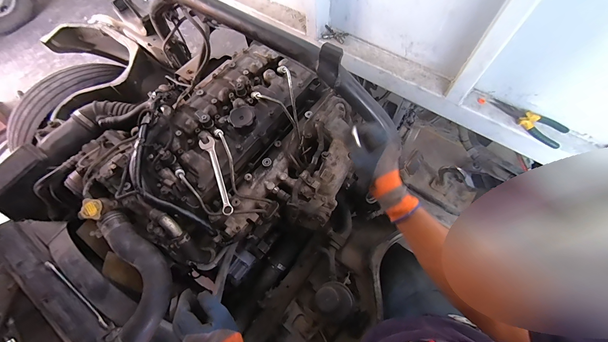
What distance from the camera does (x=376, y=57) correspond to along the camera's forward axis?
829 millimetres

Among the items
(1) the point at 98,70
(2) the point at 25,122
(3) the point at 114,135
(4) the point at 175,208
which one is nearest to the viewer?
(4) the point at 175,208

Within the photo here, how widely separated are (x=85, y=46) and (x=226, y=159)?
1061mm

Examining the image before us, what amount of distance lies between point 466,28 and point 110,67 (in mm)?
1441

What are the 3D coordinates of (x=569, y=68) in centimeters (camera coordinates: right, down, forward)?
(70.3, -27.0, 67.7)

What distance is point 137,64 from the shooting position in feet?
3.280

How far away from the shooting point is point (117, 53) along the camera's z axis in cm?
116.1

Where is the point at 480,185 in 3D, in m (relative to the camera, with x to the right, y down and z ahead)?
(1.023, 0.084, 1.484)

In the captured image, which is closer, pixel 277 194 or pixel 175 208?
pixel 175 208

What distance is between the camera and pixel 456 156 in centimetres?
151.4

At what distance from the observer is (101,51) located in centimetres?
117.7

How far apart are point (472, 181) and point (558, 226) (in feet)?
2.260

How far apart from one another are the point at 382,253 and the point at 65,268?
74.3 cm

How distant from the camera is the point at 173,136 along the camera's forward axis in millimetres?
628

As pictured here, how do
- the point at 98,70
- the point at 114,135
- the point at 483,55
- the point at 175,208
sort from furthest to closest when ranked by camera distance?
the point at 98,70
the point at 114,135
the point at 483,55
the point at 175,208

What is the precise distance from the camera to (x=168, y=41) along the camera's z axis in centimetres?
91.5

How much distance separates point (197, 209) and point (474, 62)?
0.766 meters

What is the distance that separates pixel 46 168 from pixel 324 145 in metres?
0.824

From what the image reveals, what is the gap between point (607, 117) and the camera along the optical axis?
0.737 meters

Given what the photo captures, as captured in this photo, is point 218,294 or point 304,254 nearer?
point 218,294

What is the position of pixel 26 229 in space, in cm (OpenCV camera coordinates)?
(-70.6, 15.0, 65.0)

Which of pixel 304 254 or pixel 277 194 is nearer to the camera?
pixel 277 194

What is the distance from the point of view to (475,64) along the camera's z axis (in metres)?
0.638
